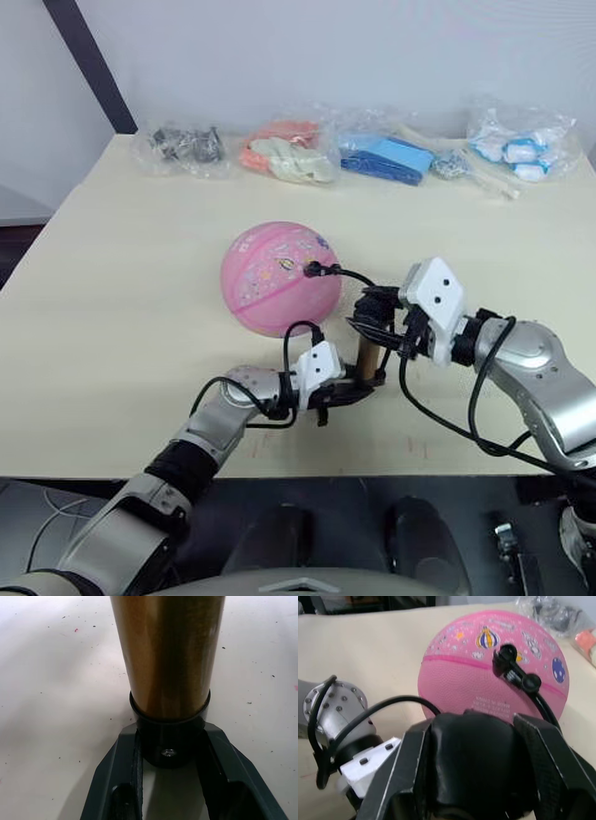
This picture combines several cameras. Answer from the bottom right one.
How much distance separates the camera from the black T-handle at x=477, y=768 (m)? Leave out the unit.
0.070
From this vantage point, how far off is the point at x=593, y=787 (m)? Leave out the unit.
0.057
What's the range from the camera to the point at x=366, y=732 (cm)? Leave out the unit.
21.0
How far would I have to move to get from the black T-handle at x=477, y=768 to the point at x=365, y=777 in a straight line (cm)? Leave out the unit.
10.9
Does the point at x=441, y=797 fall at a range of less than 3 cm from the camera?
No.
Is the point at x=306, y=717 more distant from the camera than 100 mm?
Yes.
